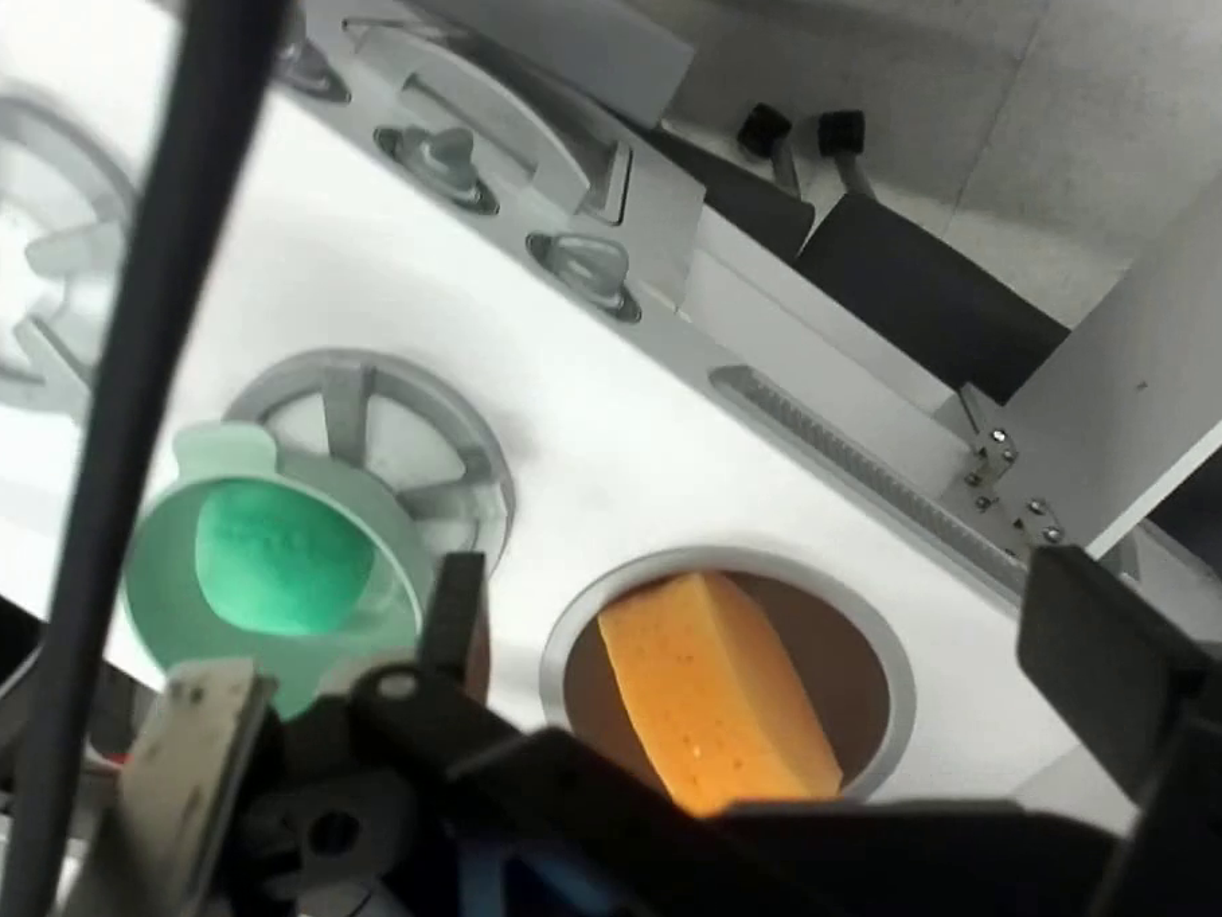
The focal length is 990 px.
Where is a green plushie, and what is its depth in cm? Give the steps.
Pixel: (278, 551)
Endpoints: (196, 527), (360, 599)
Apparent size = sqrt((360 - 196)^2 + (599 - 527)^2) = 179 px
Physical size ≈ 6.2 cm
Depth = focal length * physical size / apparent size = 990 * 6.2 / 179 = 34.3 cm
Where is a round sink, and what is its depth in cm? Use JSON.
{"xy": [901, 674], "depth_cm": 41.8}
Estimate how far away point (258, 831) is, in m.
0.102
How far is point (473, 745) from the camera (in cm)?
10.1
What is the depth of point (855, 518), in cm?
39.1
